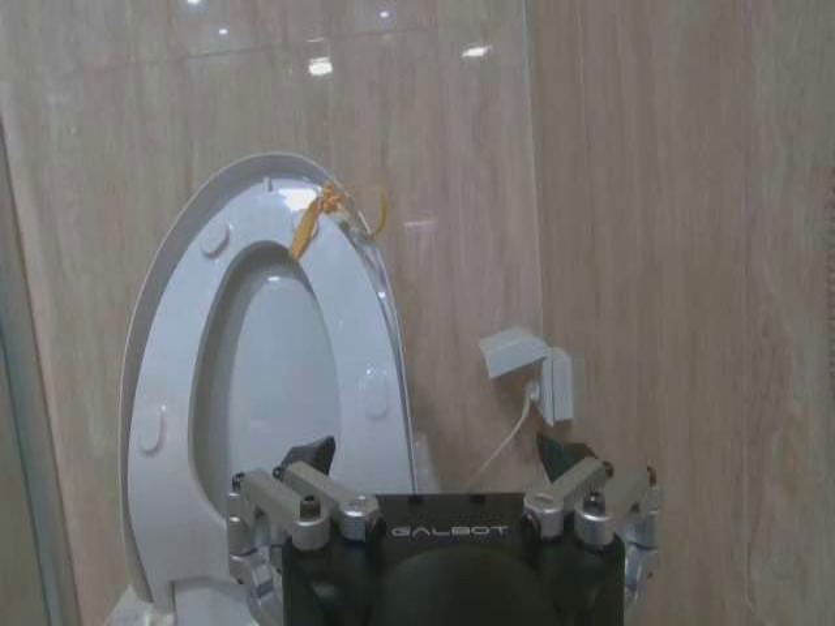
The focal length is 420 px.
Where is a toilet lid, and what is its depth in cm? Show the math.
Location: (262, 352)
Edges: (122, 394), (400, 359)
Size in pixels = √((400 - 122)² + (394 - 359)²) = 280 px
True size ≈ 37.9 cm
Depth = focal length · true size / size in pixels = 420 · 37.9 / 280 = 56.9 cm
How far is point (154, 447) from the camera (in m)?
0.547
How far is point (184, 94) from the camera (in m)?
0.849
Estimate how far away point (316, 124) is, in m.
0.868
